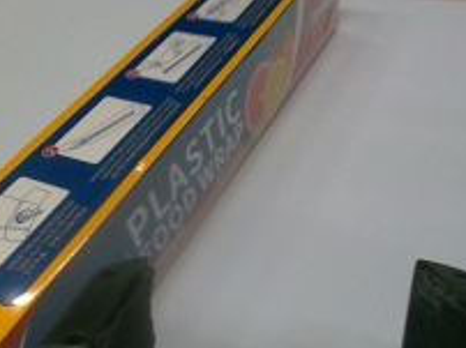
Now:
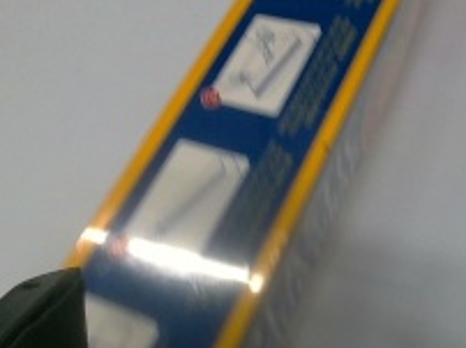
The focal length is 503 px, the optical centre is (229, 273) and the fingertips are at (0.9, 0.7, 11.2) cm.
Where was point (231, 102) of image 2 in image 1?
[146, 76]
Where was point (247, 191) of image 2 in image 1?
[146, 122]
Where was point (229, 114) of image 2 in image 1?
[143, 82]
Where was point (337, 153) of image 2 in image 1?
[218, 108]
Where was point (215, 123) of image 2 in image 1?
[132, 87]
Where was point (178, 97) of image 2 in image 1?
[110, 73]
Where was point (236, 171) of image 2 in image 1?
[142, 111]
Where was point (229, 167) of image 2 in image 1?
[138, 109]
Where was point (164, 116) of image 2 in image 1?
[98, 83]
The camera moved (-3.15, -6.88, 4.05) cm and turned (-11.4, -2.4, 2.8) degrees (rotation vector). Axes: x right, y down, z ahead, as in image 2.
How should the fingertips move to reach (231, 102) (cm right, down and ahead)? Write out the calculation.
In image 1: (146, 76)
Lens distortion: small
Without the rotation = (146, 76) rotated by (11.4, 2.4, -2.8) degrees = (147, -45)
Disparity in y = -45 - 102 = -147 px
Pixels from centre = -45 - 273 = -318 px
Depth = (focal length * move down - pixels from centre * move ahead) / disparity = (503 * (-6.88) - (-318) * 4.05) / (-147) = (-3460.64 - (-1287.9)) / (-147) = -2172.74 / (-147) = 14.8 cm
Right of the camera = (x - centre x) * depth / focal length = (231 - 229) * 14.8 / 503 = 0.1 cm
Down from the camera = (y - centre y) * depth / focal length = (102 - 273) * 14.8 / 503 = -5.0 cm
Offset = (right, down, depth) - fingertips = (0.1, -5.0, 14.8) - (0.9, 0.7, 11.2) = (-0.8, -5.7, 3.6) cm
Would the fingertips close on that exact spot? no
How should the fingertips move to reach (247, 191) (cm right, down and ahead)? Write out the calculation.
In image 1: (146, 122)
Lens distortion: small
Without the rotation = (146, 122) rotated by (11.4, 2.4, -2.8) degrees = (151, 10)
Disparity in y = 10 - 191 = -181 px
Pixels from centre = 10 - 273 = -263 px
Depth = (focal length * move down - pixels from centre * move ahead) / disparity = (503 * (-6.88) - (-263) * 4.05) / (-181) = (-3460.64 - (-1065.15)) / (-181) = -2395.49 / (-181) = 13.2 cm
Right of the camera = (x - centre x) * depth / focal length = (247 - 229) * 13.2 / 503 = 0.5 cm
Down from the camera = (y - centre y) * depth / focal length = (191 - 273) * 13.2 / 503 = -2.2 cm
Offset = (right, down, depth) - fingertips = (0.5, -2.2, 13.2) - (0.9, 0.7, 11.2) = (-0.4, -2.9, 2.0) cm
Would the fingertips close on that exact spot? no
